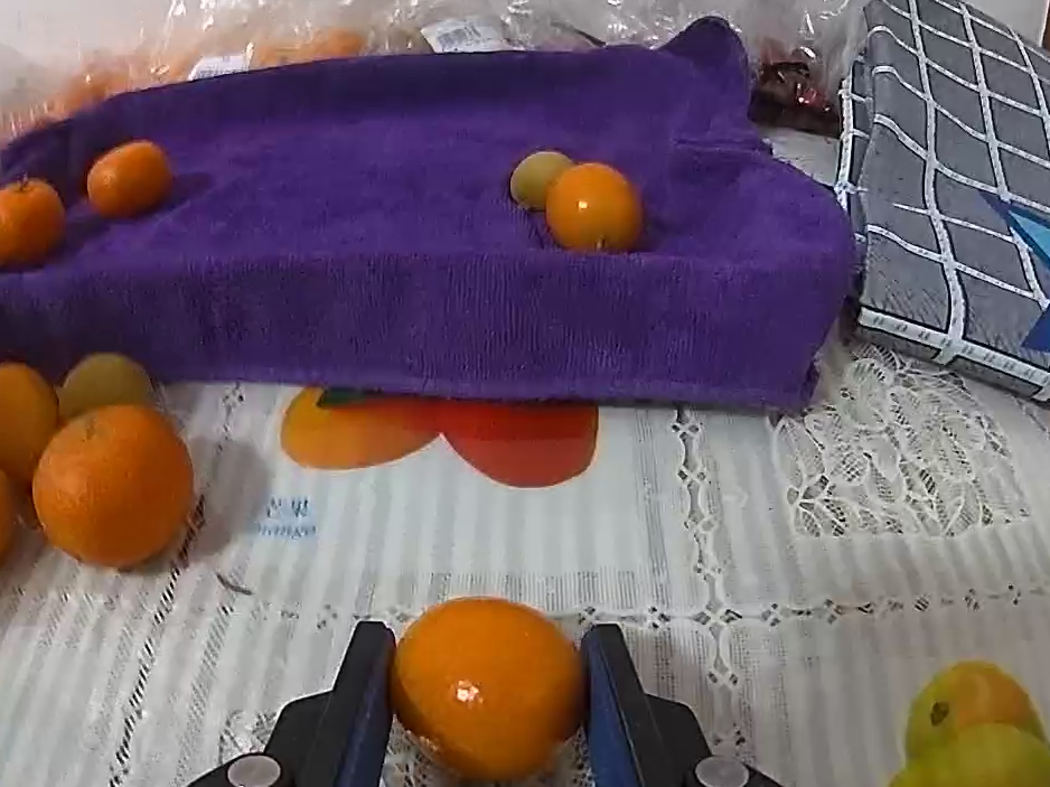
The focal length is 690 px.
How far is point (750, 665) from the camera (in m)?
0.130
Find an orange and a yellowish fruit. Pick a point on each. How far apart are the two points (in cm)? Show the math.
Orange: at (488, 684), depth ~ 9.8 cm
Yellowish fruit: at (999, 780), depth ~ 10.4 cm
Difference in the image plane ~ 11.3 cm
Depth difference = 10.4 - 9.8 = 0.6 cm
Total distance = sqrt(difference in the image plane**2 + depth difference**2) = sqrt(11.3**2 + 0.6**2) = 11.3 cm
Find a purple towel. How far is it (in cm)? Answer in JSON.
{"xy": [339, 230], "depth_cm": 24.4}
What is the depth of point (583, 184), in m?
0.206
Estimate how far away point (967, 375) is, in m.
0.181
